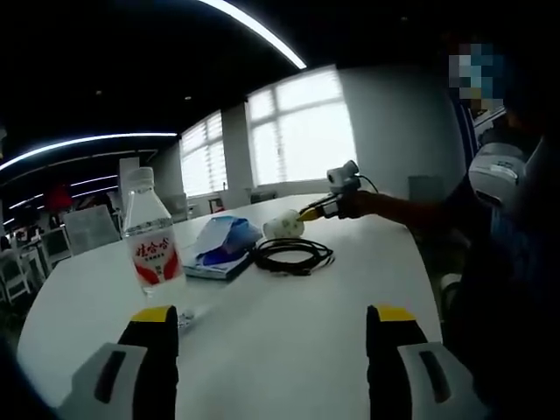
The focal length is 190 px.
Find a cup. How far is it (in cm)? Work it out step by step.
Location: (283, 227)
Edges: (262, 225), (302, 223)
Span in the image = √((302 − 262)² + (225 − 223)²) = 40 px
Real span ≈ 9.9 cm
Distance from the camera = focal length × real span ÷ span in the image = 190 × 9.9 ÷ 40 = 47.0 cm
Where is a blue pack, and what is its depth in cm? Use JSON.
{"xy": [223, 241], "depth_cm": 33.0}
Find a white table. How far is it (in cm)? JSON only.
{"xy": [289, 350], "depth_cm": 13.5}
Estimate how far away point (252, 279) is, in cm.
28.0
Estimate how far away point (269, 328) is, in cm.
16.7
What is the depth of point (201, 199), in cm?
402.4
